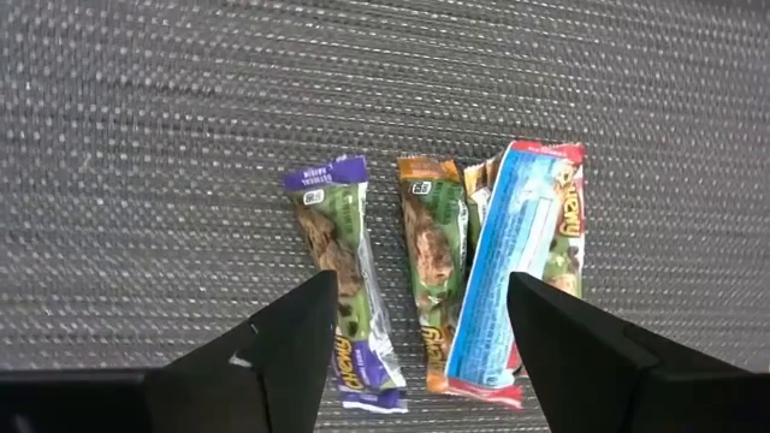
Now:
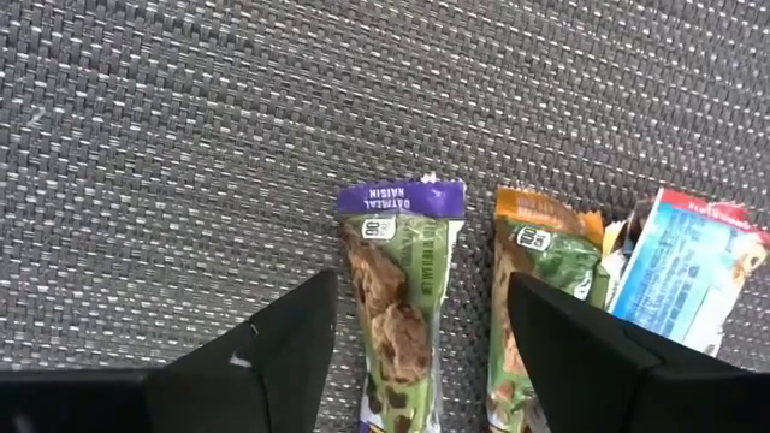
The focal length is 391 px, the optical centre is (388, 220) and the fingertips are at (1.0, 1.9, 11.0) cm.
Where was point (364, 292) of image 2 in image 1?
[311, 241]
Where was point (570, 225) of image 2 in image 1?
[441, 173]
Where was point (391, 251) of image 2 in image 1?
[323, 210]
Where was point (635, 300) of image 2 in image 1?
[496, 216]
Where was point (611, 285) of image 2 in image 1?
[481, 210]
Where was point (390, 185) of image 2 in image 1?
[316, 167]
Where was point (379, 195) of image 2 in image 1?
[310, 175]
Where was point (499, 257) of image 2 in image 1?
[405, 205]
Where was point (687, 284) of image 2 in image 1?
[526, 199]
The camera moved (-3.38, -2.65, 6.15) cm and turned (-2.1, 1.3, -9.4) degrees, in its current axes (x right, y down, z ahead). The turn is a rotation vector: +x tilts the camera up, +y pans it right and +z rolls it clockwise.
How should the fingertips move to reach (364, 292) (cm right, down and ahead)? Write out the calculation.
In image 1: (311, 241)
Lens distortion: small
With the camera's turn undone = (311, 241) rotated by (2.1, -1.3, 9.4) degrees = (301, 213)
Shift in y = 213 - 292 = -79 px
Pixels from centre = 213 - 220 = -7 px
Depth = (focal length * move down - pixels from centre * move ahead) / shift = (391 * (-2.65) - (-7) * 6.15) / (-79) = (-1036.15 - (-43.05)) / (-79) = -993.1 / (-79) = 12.6 cm
Right of the camera = (x - centre x) * depth / focal length = (364 - 388) * 12.6 / 391 = -0.8 cm
Down from the camera = (y - centre y) * depth / focal length = (292 - 220) * 12.6 / 391 = 2.3 cm
Offset = (right, down, depth) - fingertips = (-0.8, 2.3, 12.6) - (1.0, 1.9, 11.0) = (-1.8, 0.4, 1.6) cm
Is that point where the fingertips would close? maybe
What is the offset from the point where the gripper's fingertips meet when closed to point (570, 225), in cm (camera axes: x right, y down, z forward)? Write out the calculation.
In image 1: (441, 173)
Lens distortion: small
With the camera's turn undone = (441, 173) rotated by (2.1, -1.3, 9.4) degrees = (440, 167)
Shift in x = 440 - 570 = -130 px
Pixels from centre = 440 - 388 = 52 px
Depth = (focal length * move right - pixels from centre * move ahead) / shift = (391 * (-3.38) - 52 * 6.15) / (-130) = (-1321.58 - 319.8) / (-130) = -1641.38 / (-130) = 12.6 cm
Right of the camera = (x - centre x) * depth / focal length = (570 - 388) * 12.6 / 391 = 5.9 cm
Down from the camera = (y - centre y) * depth / focal length = (225 - 220) * 12.6 / 391 = 0.2 cm
Offset = (right, down, depth) - fingertips = (5.9, 0.2, 12.6) - (1.0, 1.9, 11.0) = (4.9, -1.7, 1.6) cm
Is that point where the fingertips would close? no
